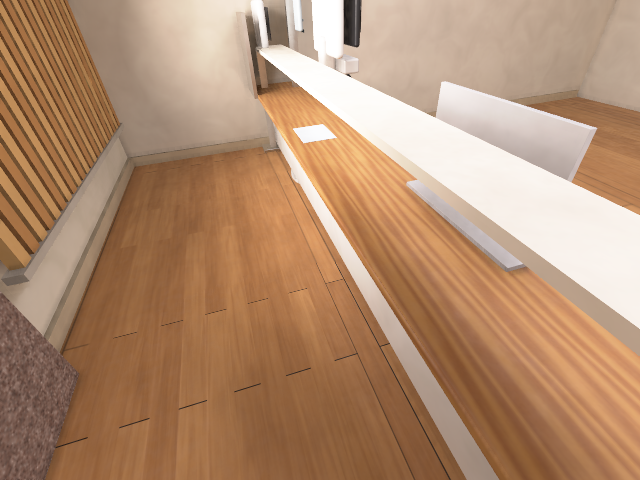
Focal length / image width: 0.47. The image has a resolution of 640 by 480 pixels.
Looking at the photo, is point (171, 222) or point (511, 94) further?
point (511, 94)

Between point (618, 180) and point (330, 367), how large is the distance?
11.744 feet

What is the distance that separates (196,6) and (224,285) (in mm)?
3129

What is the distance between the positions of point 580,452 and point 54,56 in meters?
3.68

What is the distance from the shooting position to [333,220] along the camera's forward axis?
2.38 metres

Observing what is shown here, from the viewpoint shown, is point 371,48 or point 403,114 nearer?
point 403,114

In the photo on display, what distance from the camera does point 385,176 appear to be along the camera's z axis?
183.8 centimetres

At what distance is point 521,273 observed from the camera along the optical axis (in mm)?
1166

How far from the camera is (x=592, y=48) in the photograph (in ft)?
16.98

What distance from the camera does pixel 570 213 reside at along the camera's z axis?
2.308 ft

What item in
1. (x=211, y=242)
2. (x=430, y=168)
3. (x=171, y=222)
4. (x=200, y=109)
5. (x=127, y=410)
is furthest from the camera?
(x=200, y=109)

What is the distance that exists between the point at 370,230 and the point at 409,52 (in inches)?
157.60

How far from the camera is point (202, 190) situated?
350.0cm

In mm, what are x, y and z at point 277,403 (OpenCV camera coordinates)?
(-217, 834, 1610)

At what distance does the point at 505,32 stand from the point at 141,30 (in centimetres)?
482.8

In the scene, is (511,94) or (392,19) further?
(511,94)

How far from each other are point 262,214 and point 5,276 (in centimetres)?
183.5

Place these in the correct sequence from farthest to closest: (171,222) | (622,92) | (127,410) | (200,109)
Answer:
(622,92), (200,109), (171,222), (127,410)

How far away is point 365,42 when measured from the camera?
13.493 feet

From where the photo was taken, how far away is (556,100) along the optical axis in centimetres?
552.0

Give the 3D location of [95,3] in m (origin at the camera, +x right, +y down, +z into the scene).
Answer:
(-2.254, -2.375, 3.170)

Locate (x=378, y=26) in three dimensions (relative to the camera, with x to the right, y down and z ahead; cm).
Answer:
(75.0, -273.9, 405.0)

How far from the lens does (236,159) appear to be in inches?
163.21
